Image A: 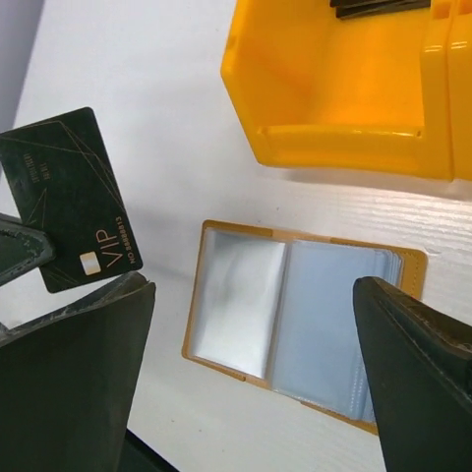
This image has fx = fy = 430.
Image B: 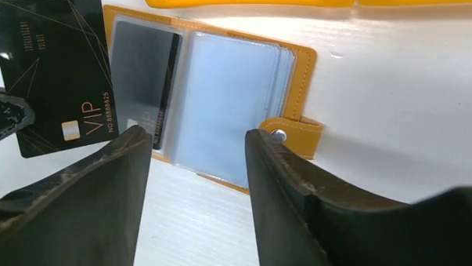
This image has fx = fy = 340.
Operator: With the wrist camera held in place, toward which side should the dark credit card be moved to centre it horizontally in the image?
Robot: right
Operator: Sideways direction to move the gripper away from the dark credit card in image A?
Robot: right
